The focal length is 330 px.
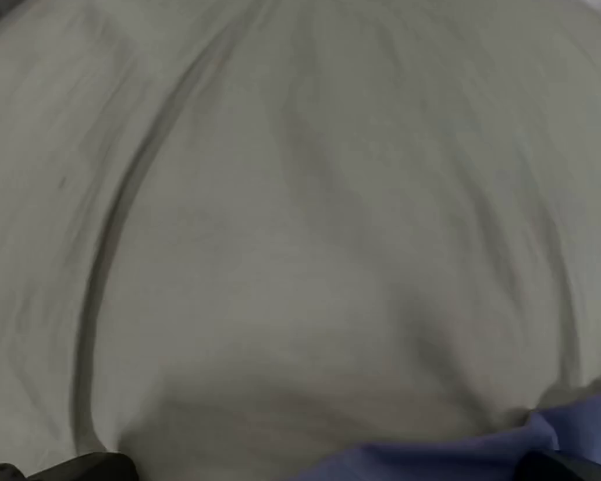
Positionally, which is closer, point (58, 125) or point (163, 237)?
point (163, 237)

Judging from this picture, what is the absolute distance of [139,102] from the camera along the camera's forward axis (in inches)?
4.77

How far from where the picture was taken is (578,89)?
0.144 meters

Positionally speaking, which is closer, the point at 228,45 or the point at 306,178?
the point at 306,178

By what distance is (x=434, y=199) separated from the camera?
9.3cm

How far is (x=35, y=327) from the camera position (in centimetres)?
7.6

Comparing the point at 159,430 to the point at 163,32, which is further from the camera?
the point at 163,32

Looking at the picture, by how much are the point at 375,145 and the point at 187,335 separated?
0.079 m

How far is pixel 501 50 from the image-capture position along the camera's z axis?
15.3 centimetres

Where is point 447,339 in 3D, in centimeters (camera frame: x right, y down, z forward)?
(3.6, 2.3, 7.2)

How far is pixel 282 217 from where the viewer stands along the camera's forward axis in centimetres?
9.0

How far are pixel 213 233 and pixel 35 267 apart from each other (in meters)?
0.063

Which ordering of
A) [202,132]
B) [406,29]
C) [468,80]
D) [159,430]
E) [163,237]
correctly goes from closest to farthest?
[159,430] < [163,237] < [202,132] < [468,80] < [406,29]

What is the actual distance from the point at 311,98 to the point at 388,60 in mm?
48

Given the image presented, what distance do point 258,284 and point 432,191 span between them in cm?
5.8

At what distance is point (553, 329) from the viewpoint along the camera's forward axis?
2.81 inches

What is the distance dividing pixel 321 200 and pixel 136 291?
0.056 meters

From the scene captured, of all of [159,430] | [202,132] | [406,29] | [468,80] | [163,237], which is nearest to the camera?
[159,430]

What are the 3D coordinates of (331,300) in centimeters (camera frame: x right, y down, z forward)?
(0.7, 1.4, 7.8)

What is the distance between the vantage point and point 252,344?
7.3 centimetres

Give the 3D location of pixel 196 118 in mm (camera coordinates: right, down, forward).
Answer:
(-37, -45, 113)

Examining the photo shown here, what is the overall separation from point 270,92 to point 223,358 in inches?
3.76

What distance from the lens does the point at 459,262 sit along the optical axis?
0.082 metres
